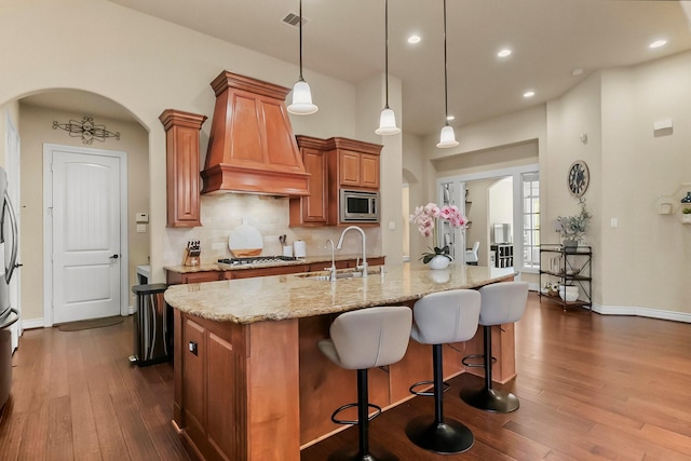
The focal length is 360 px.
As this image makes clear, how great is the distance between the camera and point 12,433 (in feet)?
6.90

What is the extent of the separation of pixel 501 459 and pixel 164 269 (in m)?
3.33

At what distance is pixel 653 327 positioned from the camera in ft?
13.6

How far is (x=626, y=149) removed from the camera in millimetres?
4699

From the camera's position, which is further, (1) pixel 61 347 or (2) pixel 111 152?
(2) pixel 111 152

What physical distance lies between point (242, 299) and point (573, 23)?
3564 millimetres

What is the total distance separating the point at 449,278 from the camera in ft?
8.21

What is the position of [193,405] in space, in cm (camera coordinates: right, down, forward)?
(-83, 96, 195)

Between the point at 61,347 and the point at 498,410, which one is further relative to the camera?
the point at 61,347

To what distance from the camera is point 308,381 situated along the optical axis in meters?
1.98

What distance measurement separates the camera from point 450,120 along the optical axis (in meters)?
6.98

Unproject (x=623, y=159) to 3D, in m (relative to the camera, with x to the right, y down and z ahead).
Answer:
(3.68, -0.94, 4.71)

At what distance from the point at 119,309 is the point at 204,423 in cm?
415

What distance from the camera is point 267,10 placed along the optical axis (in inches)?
140

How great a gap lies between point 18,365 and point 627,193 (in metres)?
7.00

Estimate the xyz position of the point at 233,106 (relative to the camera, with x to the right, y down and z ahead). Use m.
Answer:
(-1.18, -1.32, 3.77)

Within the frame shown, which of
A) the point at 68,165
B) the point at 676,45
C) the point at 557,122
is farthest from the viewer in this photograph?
the point at 557,122

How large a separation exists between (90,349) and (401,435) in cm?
332

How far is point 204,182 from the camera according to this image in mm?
3926

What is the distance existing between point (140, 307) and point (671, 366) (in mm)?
4614

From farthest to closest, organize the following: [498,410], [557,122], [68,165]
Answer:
1. [557,122]
2. [68,165]
3. [498,410]

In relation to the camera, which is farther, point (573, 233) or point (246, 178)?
point (573, 233)

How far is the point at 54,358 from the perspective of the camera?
10.9 feet
